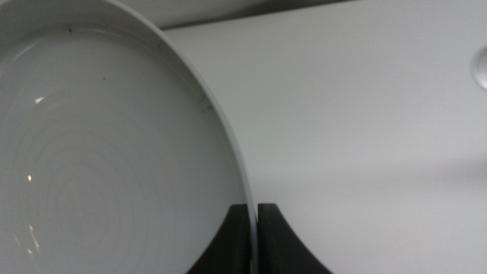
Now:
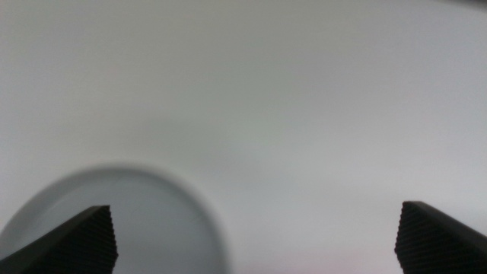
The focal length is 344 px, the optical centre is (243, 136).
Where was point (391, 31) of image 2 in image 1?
[277, 38]
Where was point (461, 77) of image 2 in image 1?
[343, 55]
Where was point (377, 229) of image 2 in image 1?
[297, 203]
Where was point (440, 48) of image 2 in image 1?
[320, 37]
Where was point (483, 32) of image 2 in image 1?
[355, 11]
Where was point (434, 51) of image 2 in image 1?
[315, 42]
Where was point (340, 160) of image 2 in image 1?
[256, 156]
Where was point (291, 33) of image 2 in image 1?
[200, 67]
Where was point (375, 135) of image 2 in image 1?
[280, 126]
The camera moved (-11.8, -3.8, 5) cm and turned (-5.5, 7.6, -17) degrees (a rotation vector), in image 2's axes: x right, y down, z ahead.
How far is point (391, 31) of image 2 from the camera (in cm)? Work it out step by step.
Same point in image 1: (277, 38)
Lens distortion: small
Without the rotation = (277, 38) rotated by (5.5, -7.6, 17) degrees = (265, 11)
Parallax in x = 265 - 391 = -126 px
Pixels from centre = 265 - 243 = 22 px
Depth = (focal length · move right - pixels from centre · move ahead) / parallax = (344 · (-11.8) - 22 · 5) / (-126) = (-4059.2 - 110) / (-126) = -4169.2 / (-126) = 33.1 cm
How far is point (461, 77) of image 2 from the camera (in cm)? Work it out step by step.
Same point in image 1: (343, 55)
Lens distortion: small
Without the rotation = (343, 55) rotated by (5.5, -7.6, 17) degrees = (321, 49)
Parallax in x = 321 - 461 = -140 px
Pixels from centre = 321 - 243 = 78 px
Depth = (focal length · move right - pixels from centre · move ahead) / parallax = (344 · (-11.8) - 78 · 5) / (-140) = (-4059.2 - 390) / (-140) = -4449.2 / (-140) = 31.8 cm
